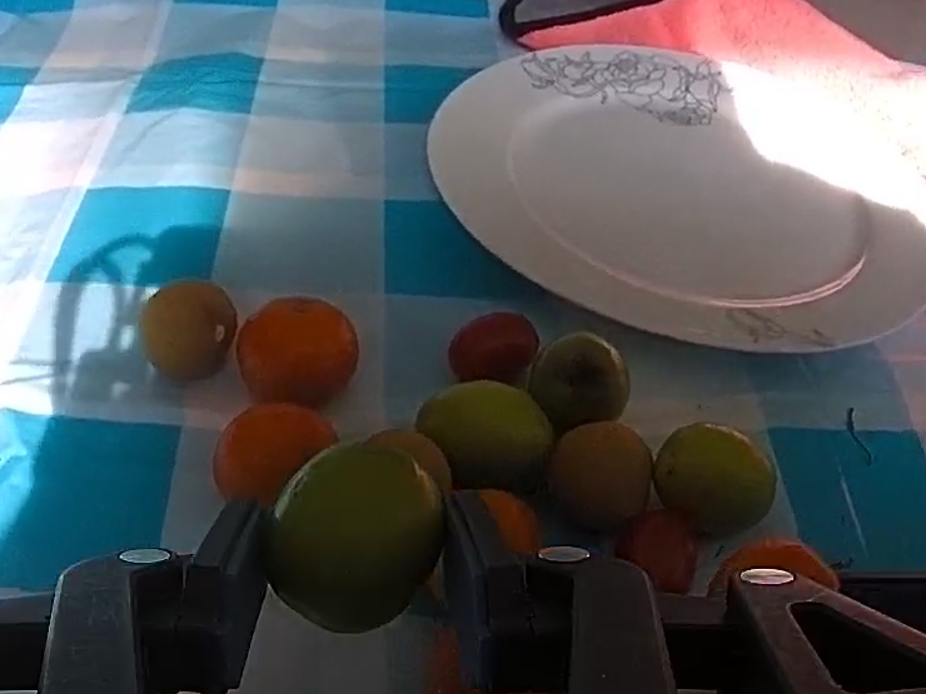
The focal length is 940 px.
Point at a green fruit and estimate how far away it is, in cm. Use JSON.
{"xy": [357, 530], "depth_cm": 13.8}
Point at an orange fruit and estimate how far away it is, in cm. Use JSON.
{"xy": [294, 350], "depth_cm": 25.2}
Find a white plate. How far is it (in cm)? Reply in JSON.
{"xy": [690, 198], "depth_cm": 34.2}
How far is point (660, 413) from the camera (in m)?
0.262
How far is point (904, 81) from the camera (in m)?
0.378
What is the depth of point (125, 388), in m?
0.267
